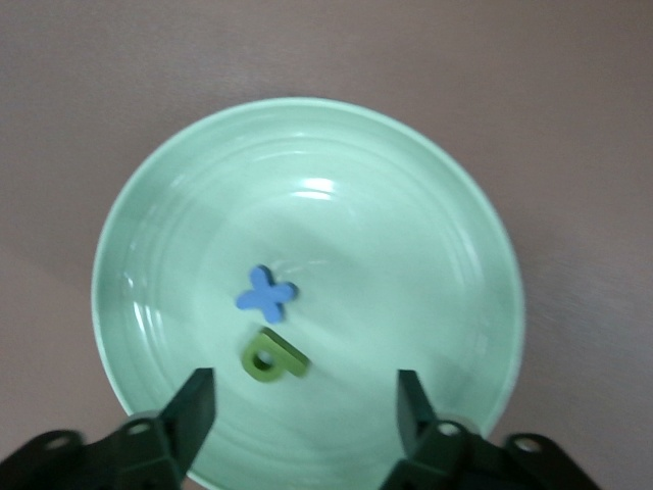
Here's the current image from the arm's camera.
Q: Depth estimate for the point at (45, 204), please. Answer in millimetres. Digits only.
A: 211
Q: Give me the direct distance from the point at (218, 205) to the point at (323, 177). Answer in millimetres. Digits only.
A: 54
Q: Need the farther of the point at (579, 98) and the point at (80, 186) from the camera.
A: point at (80, 186)
Q: Would you say the point at (323, 177) sits under 100 millimetres away from the camera?
A: no
Q: How far does the camera sit from the point at (341, 356)? Answer in millimetres. Digits only.
A: 203
Q: For this image, determine the depth of the point at (218, 205). Answer in millimetres. Digits only.
A: 194
